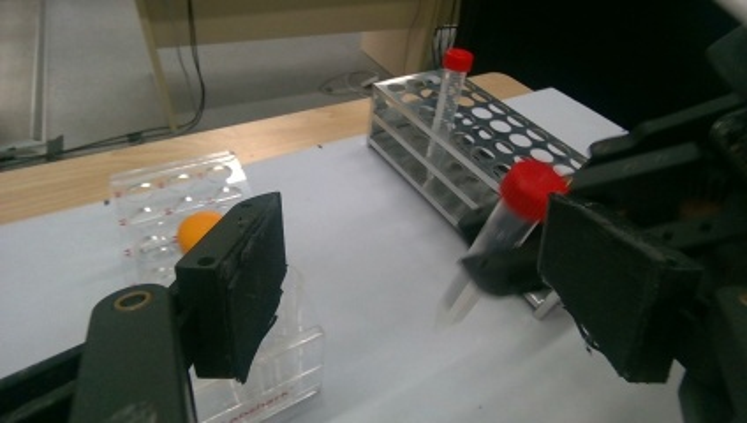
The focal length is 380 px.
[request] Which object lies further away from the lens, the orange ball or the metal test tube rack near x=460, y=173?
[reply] The metal test tube rack
